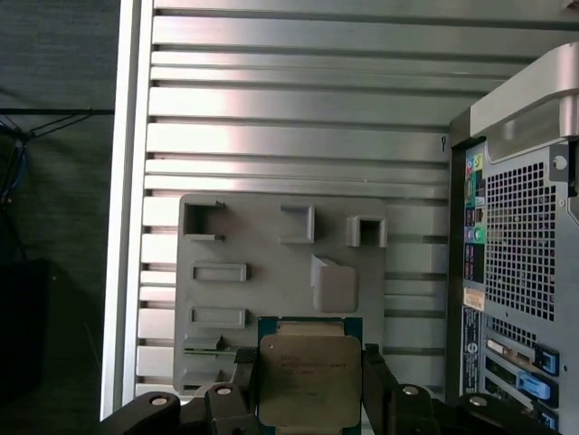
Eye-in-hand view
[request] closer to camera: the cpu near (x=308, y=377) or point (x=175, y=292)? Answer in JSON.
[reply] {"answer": "cpu near (x=308, y=377)"}
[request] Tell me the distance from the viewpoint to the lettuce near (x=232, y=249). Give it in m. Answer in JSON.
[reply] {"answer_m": null}
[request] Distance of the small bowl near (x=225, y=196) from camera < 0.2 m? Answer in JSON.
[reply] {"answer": null}
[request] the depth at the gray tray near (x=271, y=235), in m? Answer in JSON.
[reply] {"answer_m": 0.377}
